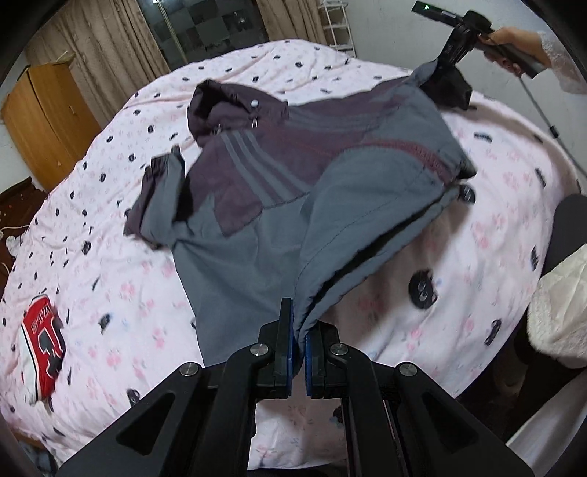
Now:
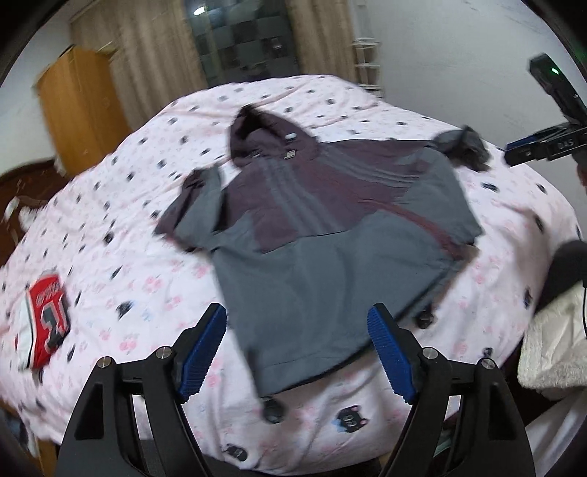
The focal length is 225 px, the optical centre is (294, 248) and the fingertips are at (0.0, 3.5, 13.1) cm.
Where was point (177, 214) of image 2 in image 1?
[141, 211]
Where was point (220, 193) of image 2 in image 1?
[181, 179]
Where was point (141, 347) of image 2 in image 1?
[125, 361]
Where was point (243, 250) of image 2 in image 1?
[205, 238]
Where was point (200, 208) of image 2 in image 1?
[160, 200]
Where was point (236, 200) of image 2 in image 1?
[198, 183]
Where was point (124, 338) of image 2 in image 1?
[109, 353]
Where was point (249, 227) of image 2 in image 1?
[211, 211]
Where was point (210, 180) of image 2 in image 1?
[168, 167]
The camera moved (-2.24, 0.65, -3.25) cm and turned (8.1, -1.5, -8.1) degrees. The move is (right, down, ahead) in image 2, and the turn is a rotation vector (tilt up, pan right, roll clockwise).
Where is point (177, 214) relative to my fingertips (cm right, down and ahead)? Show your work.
Same point in image 1: (141, 211)
Lens distortion: too large to triangulate
Depth by eye ≈ 29.0 cm
Right of the camera ≈ -16.8 cm
Down from the camera ≈ -4.8 cm
Offset = (right, down, depth) - fingertips = (-16.8, -4.8, 29.0) - (0.0, 3.5, 13.1) = (-16.8, -8.3, 15.9) cm
Would closing now pinch that exact spot? no
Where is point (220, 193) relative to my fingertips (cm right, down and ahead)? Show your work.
Same point in image 1: (181, 179)
Lens distortion: too large to triangulate
Depth by eye ≈ 27.6 cm
Right of the camera ≈ -9.6 cm
Down from the camera ≈ -7.1 cm
Offset = (right, down, depth) - fingertips = (-9.6, -7.1, 27.6) - (0.0, 3.5, 13.1) = (-9.6, -10.6, 14.5) cm
Would closing now pinch that exact spot? no
